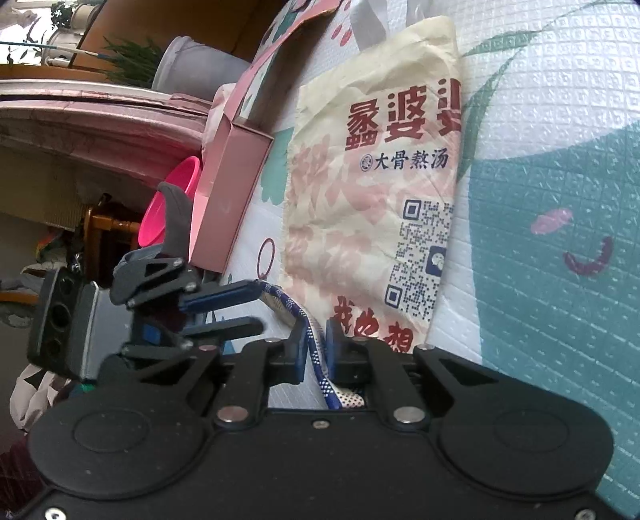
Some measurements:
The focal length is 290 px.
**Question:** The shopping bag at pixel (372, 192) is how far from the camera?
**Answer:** Approximately 0.145 meters

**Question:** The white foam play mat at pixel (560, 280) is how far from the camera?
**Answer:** Approximately 0.069 meters

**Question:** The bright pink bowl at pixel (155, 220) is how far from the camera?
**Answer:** Approximately 0.887 meters

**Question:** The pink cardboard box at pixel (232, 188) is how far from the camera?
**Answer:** Approximately 0.389 meters

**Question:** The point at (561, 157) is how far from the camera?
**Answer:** Approximately 0.072 meters

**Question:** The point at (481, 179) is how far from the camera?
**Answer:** Approximately 0.103 meters

